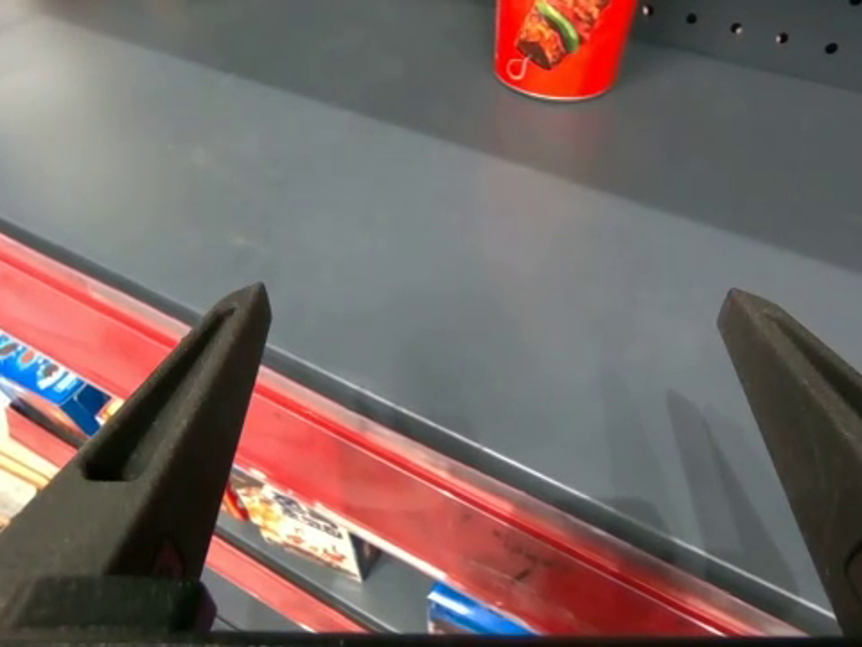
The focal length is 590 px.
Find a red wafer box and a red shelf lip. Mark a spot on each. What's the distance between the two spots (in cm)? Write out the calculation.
Red wafer box: pixel (561, 36), depth ≈ 26.7 cm
Red shelf lip: pixel (518, 554), depth ≈ 16.4 cm
Difference across the image ≈ 19.8 cm
Depth difference = 26.7 - 16.4 = 10.3 cm
Straight-line distance = sqrt(difference across the image^2 + depth difference^2) = sqrt(19.8^2 + 10.3^2) = 22.3 cm
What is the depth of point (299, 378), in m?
0.183
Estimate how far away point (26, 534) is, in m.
0.067
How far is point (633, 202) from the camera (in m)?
0.236
